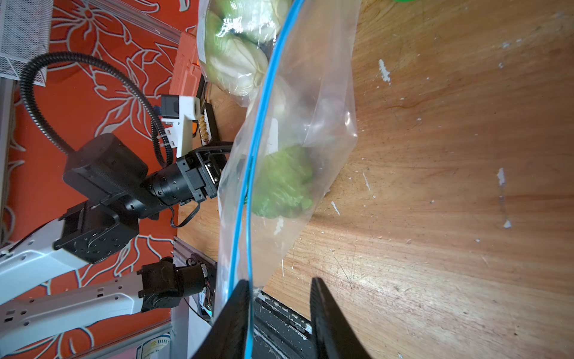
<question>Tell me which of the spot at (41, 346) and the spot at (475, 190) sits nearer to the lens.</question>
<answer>the spot at (475, 190)</answer>
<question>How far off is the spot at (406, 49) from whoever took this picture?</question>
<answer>8 inches</answer>
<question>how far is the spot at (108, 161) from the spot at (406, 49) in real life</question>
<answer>14 inches</answer>
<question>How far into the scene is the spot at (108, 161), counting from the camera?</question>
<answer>9 inches</answer>
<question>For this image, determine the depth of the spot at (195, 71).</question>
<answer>22 inches</answer>
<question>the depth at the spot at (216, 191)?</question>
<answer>11 inches</answer>
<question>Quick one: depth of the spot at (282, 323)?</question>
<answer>13 inches</answer>
